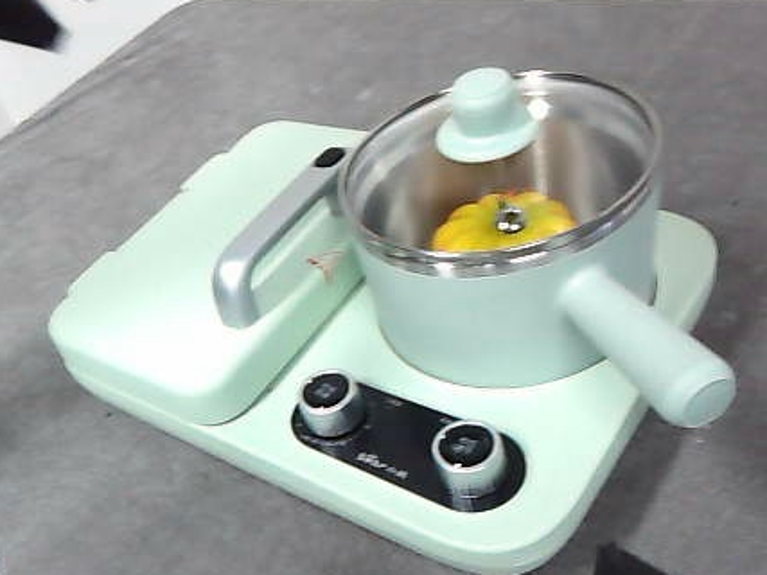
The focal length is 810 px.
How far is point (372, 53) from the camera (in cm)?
85.5
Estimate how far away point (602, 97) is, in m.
0.418
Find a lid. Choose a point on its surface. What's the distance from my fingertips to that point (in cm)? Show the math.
Where the fingertips would meet: pixel (301, 574), depth ≈ 12.3 cm
Lid: pixel (509, 141), depth ≈ 39.0 cm
Ahead = object depth - fingertip depth = 39.0 - 12.3 = 26.7 cm
Right of the fingertips ≈ 10.2 cm
Down from the fingertips ≈ -14.4 cm
Straight-line distance = √(ahead² + right² + down²) = √(26.7² + 10.2² + (-14.4)²) = 32.0 cm
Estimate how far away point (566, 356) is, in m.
0.406
